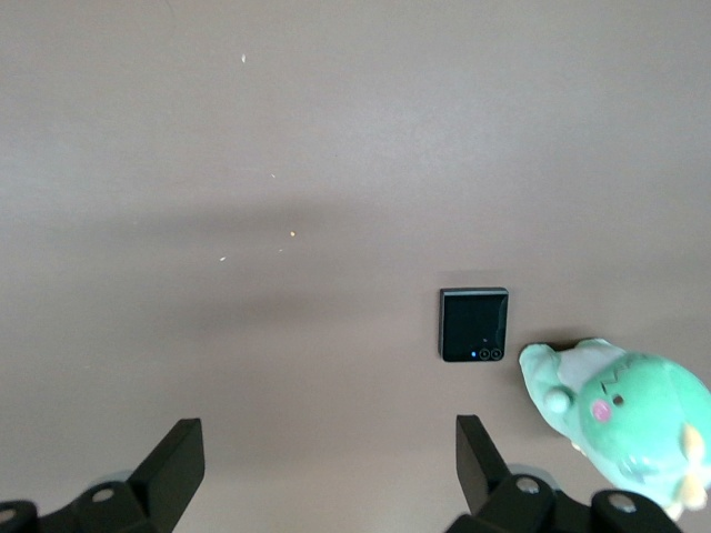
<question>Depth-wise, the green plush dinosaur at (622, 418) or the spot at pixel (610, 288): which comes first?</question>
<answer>the green plush dinosaur at (622, 418)</answer>
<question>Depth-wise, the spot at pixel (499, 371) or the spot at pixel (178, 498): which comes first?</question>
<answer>the spot at pixel (178, 498)</answer>
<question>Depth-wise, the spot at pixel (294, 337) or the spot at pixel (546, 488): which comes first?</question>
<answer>the spot at pixel (546, 488)</answer>
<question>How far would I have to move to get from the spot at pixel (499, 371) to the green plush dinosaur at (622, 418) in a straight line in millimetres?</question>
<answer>about 165 mm</answer>
